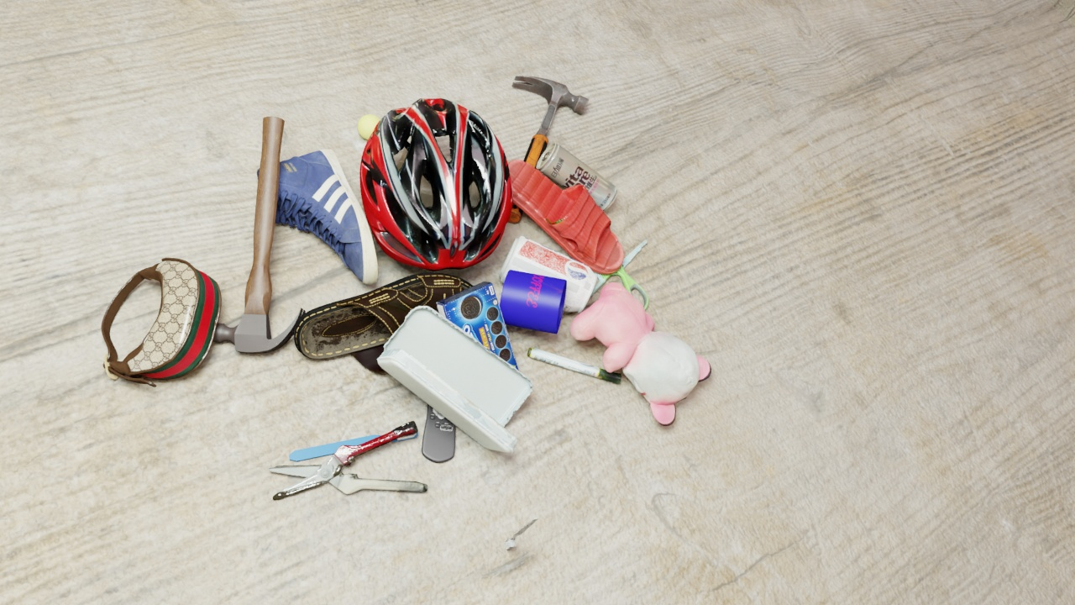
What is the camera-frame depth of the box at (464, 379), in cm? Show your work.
Opposite edges: (383, 344), (516, 443)
Physical size parallel to the image plane ≈ 21.8 cm
Size in pixels = √((516 − 383)² + (443 − 344)²) = 166 px
Focal length ≈ 770 px
Depth = focal length × physical size ÷ size in pixels = 770 × 21.8 ÷ 166 = 101.1 cm
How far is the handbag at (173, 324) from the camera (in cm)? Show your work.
Opposite edges: (163, 258), (163, 379)
Physical size parallel to the image plane ≈ 15.4 cm
Size in pixels = 379 − 258 = 121 px
Depth = focal length × physical size ÷ size in pixels = 770 × 15.4 ÷ 121 = 98.0 cm
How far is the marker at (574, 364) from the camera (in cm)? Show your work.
Opposite edges: (527, 351), (621, 380)
Physical size parallel to the image plane ≈ 14.7 cm
Size in pixels = √((621 − 527)² + (380 − 351)²) = 98 px
Depth = focal length × physical size ÷ size in pixels = 770 × 14.7 ÷ 98 = 115.5 cm
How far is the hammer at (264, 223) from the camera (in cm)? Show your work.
Opposite edges: (281, 118), (232, 343)
Physical size parallel to the image plane ≈ 30.9 cm
Size in pixels = √((281 − 232)² + (343 − 118)²) = 230 px
Depth = focal length × physical size ÷ size in pixels = 770 × 30.9 ÷ 230 = 103.4 cm
